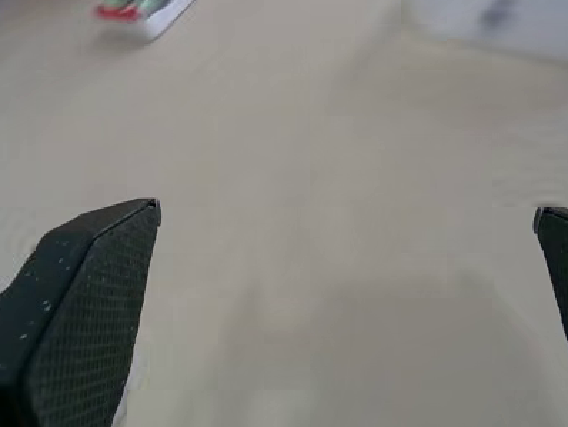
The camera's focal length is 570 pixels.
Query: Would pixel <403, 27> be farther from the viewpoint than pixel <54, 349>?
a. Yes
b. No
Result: a.
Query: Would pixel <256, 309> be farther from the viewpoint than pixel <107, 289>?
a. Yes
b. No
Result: a.
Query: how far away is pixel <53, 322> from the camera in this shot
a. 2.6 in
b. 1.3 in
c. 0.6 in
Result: a.
